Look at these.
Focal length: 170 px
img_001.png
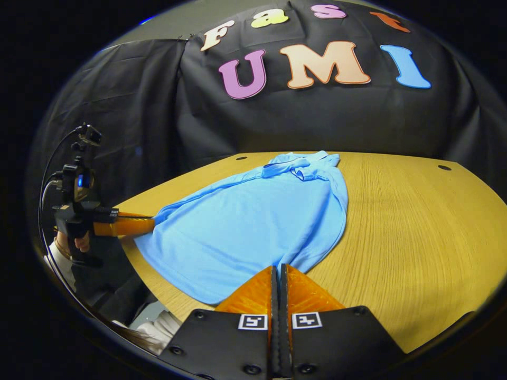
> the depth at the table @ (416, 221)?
approximately 15.2 cm
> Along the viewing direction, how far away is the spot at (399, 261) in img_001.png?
approximately 11.1 cm
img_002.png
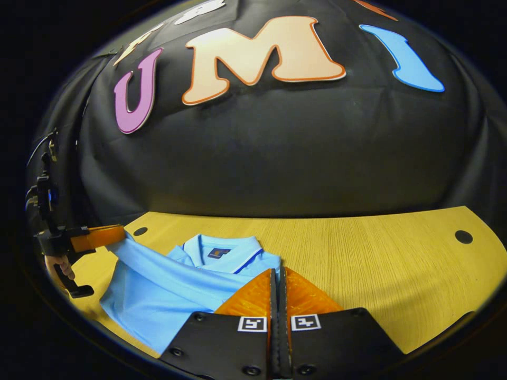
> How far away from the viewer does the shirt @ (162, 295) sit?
approximately 18.2 cm
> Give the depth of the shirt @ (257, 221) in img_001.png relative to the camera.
approximately 25.3 cm
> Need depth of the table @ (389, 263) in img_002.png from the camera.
approximately 17.6 cm
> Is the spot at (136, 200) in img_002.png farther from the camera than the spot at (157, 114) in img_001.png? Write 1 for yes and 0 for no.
0
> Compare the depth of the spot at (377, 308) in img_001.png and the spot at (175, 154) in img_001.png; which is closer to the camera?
the spot at (377, 308) in img_001.png
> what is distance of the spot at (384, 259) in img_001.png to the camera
approximately 12.4 cm
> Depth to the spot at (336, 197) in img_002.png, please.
approximately 33.1 cm
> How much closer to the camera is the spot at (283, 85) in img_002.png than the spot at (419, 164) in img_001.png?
7.8 cm
